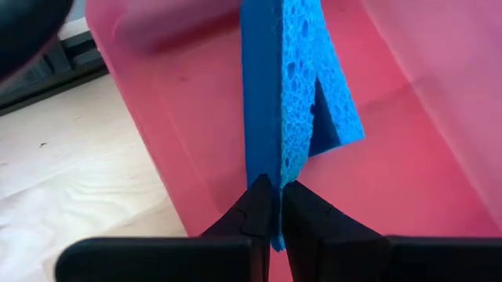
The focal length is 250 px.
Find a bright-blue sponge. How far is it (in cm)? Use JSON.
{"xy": [302, 121], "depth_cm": 9.6}
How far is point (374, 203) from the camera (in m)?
0.171
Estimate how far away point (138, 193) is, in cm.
16.1
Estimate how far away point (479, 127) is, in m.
0.173
